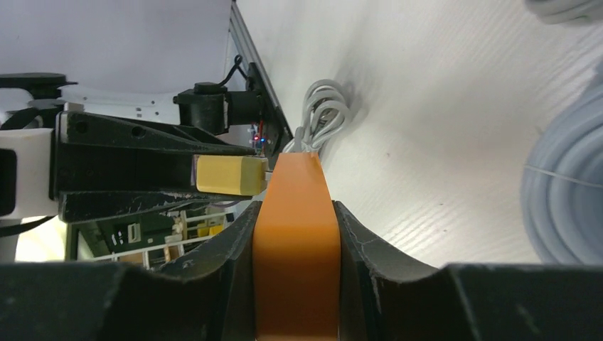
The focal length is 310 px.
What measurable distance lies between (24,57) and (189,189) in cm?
72.7

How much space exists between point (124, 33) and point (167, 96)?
33.0 centimetres

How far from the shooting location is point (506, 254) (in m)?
0.196

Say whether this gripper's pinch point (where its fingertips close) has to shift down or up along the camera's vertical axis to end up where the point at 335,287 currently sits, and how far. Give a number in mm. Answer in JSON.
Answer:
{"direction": "down", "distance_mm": 22}

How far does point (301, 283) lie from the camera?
0.102 m

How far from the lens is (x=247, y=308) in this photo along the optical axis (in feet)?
0.316

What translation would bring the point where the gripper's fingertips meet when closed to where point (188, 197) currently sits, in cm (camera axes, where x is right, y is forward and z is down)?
(-8.0, 7.4, 0.2)

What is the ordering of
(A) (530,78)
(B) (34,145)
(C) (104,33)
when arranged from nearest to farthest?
(A) (530,78)
(B) (34,145)
(C) (104,33)

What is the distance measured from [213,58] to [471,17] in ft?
2.437

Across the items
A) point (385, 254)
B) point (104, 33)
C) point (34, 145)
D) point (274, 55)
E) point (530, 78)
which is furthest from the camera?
point (104, 33)

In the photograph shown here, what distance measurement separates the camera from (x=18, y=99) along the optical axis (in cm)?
42.6

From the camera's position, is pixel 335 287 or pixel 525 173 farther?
pixel 525 173

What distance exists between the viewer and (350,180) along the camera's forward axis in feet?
1.147

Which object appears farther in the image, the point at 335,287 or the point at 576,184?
the point at 576,184

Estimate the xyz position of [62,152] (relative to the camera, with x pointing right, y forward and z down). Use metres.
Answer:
(-0.157, 0.201, -0.013)

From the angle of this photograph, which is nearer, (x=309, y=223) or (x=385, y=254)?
(x=385, y=254)

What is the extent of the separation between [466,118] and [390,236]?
13.4 cm

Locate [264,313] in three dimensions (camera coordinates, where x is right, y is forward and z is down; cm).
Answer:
(-1.2, 10.5, 4.9)

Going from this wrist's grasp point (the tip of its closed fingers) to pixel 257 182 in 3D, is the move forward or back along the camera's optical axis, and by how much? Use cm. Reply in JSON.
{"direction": "forward", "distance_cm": 6.3}

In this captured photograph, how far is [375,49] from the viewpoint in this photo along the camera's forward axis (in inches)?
11.29

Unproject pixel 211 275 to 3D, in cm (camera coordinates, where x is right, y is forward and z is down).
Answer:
(-1.7, 6.0, 2.0)

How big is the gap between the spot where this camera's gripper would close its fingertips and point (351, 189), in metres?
0.209

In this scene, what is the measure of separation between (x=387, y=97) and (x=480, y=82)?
0.090 m

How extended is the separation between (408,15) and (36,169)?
0.293 m

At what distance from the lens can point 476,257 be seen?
21.5 cm

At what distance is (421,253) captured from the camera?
264 mm

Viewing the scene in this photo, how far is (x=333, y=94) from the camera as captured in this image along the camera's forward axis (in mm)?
329
